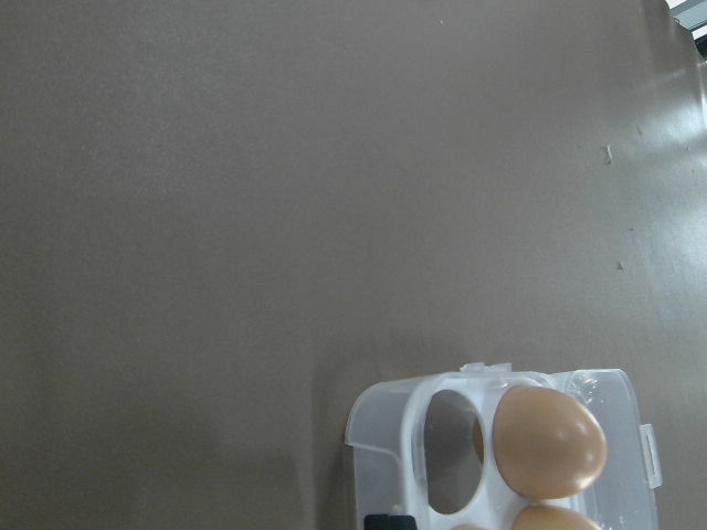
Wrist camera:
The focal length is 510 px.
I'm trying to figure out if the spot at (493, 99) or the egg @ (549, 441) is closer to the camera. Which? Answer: The nearer one is the egg @ (549, 441).
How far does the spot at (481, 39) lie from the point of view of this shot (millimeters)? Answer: About 330 mm from the camera.
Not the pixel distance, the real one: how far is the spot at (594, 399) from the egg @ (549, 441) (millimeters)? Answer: About 141 mm.
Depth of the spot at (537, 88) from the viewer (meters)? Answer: About 0.371 m from the camera.
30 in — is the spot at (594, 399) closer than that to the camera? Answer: Yep.
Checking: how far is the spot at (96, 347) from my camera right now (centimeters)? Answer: I'd estimate 14.1 cm.
